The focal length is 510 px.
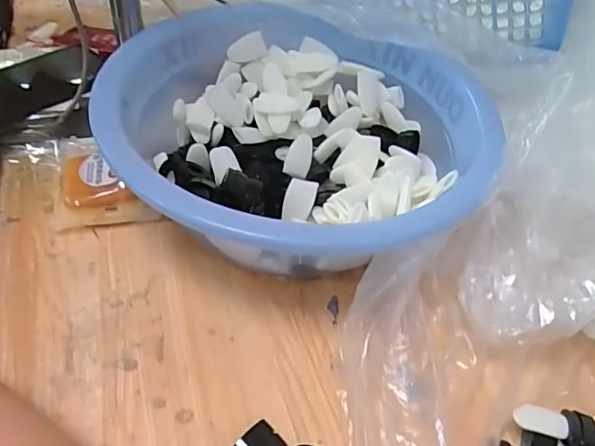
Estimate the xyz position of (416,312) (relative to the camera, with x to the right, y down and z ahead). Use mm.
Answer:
(92, 69, 393)

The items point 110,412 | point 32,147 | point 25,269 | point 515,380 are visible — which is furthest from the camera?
point 32,147

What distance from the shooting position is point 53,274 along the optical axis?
17.07 inches

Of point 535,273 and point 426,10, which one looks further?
point 426,10

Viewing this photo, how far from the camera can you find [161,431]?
348 millimetres

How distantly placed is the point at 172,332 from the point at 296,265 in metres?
0.110

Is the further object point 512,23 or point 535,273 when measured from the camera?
point 512,23

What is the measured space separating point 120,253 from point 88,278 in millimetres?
34

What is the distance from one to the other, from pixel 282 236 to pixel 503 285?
190 millimetres

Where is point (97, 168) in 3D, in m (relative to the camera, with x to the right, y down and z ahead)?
(-0.184, -0.050, 0.474)

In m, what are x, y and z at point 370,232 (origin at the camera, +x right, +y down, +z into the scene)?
(0.048, 0.006, 0.338)

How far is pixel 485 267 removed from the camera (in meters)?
0.402

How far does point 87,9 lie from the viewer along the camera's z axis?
748mm

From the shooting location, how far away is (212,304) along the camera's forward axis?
421mm

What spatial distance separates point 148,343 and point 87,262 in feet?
0.328

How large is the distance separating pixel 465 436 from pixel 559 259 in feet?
0.500

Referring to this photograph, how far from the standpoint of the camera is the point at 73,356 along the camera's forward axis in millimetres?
380

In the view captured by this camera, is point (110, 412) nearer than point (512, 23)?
Yes

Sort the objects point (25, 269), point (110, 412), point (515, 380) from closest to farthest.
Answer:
point (110, 412), point (515, 380), point (25, 269)

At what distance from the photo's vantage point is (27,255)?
17.39 inches

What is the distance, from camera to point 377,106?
0.569 m

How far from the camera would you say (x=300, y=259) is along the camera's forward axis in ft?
1.276

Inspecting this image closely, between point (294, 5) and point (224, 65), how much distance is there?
9.7 centimetres
